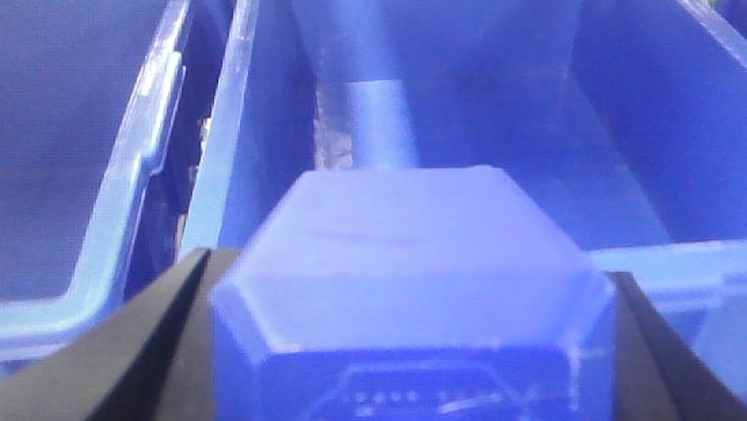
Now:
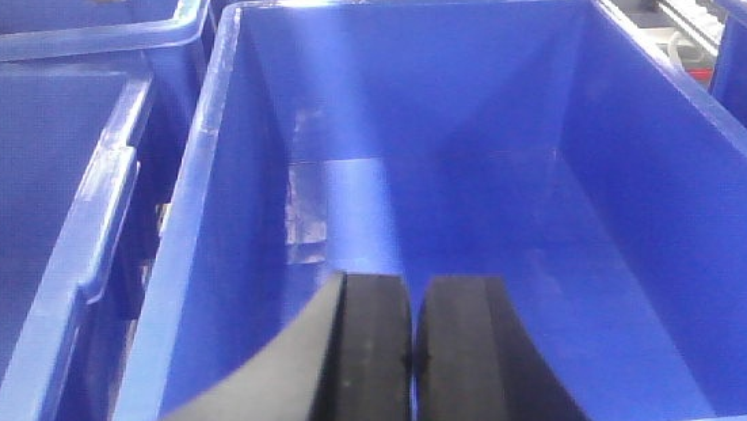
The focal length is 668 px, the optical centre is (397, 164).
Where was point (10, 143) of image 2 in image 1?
[66, 59]
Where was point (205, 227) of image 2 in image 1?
[246, 115]
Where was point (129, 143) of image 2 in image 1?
[175, 49]
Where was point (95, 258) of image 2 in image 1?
[154, 137]
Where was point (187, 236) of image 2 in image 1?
[232, 120]
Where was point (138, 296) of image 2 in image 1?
[189, 184]
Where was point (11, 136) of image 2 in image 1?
[67, 52]
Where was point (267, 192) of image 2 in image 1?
[297, 107]
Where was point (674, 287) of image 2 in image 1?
[668, 181]
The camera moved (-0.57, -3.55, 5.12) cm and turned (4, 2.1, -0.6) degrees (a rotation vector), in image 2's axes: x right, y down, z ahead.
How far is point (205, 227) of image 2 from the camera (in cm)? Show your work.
In image 1: (246, 115)
Lens distortion: small
Corrected for the turn = (246, 115) rotated by (-4, -2.1, 0.6) degrees = (221, 160)
Disparity in y = 160 - 227 = -67 px
Pixels from centre = 160 - 164 = -4 px
Depth = (focal length · move down - pixels from centre · move ahead) / disparity = (668 · (-3.55) - (-4) · 5.12) / (-67) = (-2371.4 - (-20.48)) / (-67) = -2350.92 / (-67) = 35.1 cm
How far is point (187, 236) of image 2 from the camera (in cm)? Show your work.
In image 1: (232, 120)
Lens distortion: small
Corrected for the turn = (232, 120) rotated by (-4, -2.1, 0.6) degrees = (206, 165)
Disparity in y = 165 - 236 = -71 px
Pixels from centre = 165 - 164 = 1 px
Depth = (focal length · move down - pixels from centre · move ahead) / disparity = (668 · (-3.55) - 1 · 5.12) / (-71) = (-2371.4 - 5.12) / (-71) = -2376.52 / (-71) = 33.5 cm
